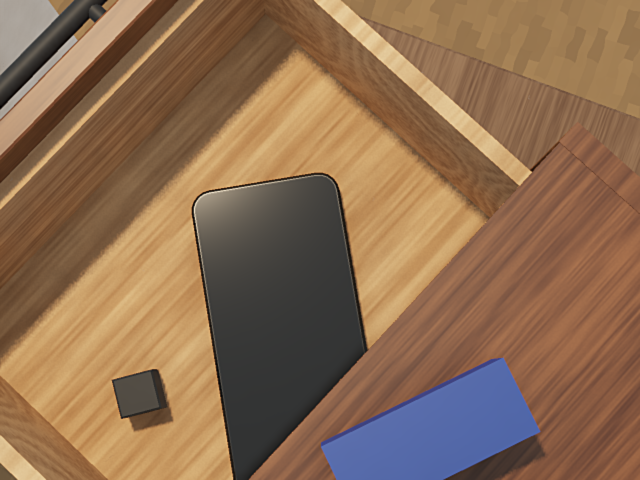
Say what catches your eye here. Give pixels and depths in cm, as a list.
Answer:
- phone (276, 305): 58.5 cm

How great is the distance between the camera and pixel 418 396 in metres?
0.446

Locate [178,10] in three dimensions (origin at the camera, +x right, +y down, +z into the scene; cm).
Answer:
(-6.2, -10.0, 51.3)

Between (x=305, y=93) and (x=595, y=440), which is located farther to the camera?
(x=305, y=93)

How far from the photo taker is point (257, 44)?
1.999 ft

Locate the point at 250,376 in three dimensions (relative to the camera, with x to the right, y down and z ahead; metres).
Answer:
(-0.034, 0.068, 0.581)

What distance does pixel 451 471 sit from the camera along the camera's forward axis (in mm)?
425

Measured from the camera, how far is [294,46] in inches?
23.98

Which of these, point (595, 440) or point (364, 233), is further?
point (364, 233)

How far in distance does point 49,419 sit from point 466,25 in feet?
3.863

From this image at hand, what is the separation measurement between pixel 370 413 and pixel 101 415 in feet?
0.606

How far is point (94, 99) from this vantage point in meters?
0.508

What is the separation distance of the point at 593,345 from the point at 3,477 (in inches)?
49.79

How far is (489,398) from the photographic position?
1.405 ft

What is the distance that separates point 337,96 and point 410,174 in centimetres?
5.5

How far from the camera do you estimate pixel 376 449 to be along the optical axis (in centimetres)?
42.6

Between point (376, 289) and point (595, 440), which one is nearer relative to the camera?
point (595, 440)

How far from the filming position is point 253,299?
1.921 feet
